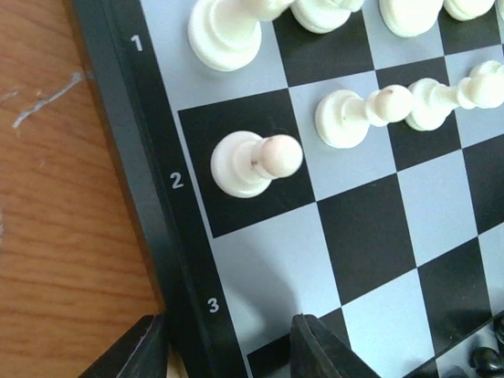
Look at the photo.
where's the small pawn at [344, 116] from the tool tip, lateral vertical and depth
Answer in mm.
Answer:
34 right, 52 up and 35 forward
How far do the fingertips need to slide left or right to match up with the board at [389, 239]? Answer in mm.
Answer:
54 right
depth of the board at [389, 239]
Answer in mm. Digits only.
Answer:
120
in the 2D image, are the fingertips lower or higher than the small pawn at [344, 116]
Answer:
lower
